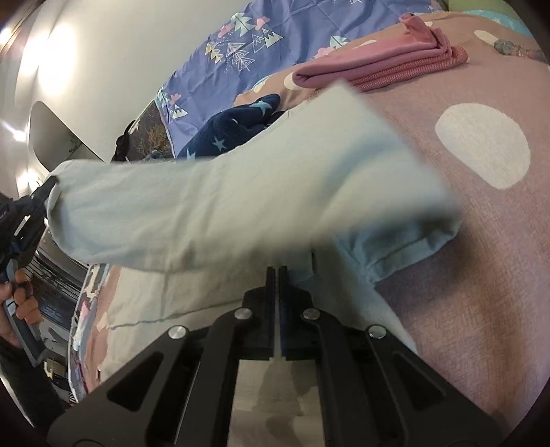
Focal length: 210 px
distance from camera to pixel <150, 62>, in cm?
It's 85.3 centimeters away.
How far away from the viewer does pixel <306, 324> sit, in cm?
Maybe 7.3 centimeters.
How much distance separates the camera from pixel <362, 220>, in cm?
Roughly 8.4 centimeters.
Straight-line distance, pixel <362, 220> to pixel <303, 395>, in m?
I get 0.088 meters.
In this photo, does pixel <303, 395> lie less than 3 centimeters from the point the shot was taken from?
no
